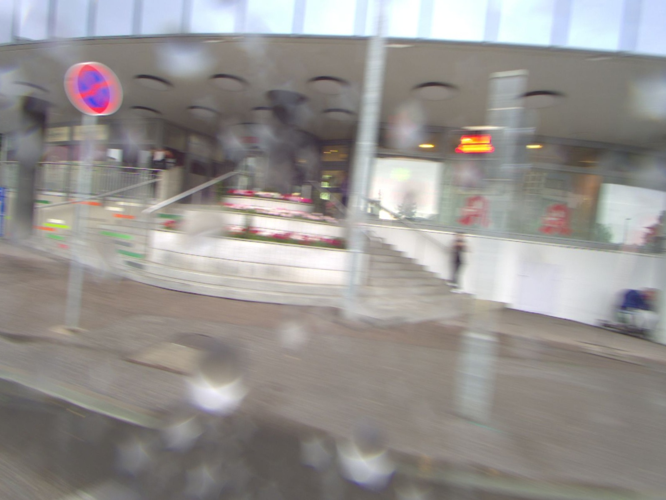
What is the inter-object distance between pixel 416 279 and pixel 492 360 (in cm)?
505

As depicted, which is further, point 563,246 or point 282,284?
point 563,246

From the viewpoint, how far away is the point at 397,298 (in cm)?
944

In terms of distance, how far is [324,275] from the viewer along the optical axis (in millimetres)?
8701

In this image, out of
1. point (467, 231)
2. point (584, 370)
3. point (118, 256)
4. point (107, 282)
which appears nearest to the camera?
point (584, 370)

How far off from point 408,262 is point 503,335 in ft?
14.1

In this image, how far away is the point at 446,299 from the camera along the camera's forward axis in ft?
37.4

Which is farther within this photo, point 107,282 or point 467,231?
point 467,231

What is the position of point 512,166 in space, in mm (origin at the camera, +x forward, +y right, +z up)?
(3960, 1667, 747)

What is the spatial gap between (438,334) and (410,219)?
19.6ft

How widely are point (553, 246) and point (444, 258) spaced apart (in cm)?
331

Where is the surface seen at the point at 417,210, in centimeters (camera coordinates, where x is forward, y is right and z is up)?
(1297, 260, 116)

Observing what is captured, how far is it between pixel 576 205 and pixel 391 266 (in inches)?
253

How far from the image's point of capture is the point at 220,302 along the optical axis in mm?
7390

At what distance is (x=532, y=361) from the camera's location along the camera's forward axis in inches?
263

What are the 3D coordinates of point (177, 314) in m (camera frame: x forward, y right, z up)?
(6.40, -2.48, -0.99)

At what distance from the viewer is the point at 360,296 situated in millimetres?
8810

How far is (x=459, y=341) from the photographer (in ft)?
23.8

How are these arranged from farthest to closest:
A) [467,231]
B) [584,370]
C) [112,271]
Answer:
[467,231]
[112,271]
[584,370]

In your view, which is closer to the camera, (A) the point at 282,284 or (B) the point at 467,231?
(A) the point at 282,284

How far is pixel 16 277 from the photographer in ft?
25.1

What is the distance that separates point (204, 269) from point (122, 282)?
5.49ft

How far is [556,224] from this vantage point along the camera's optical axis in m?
13.0
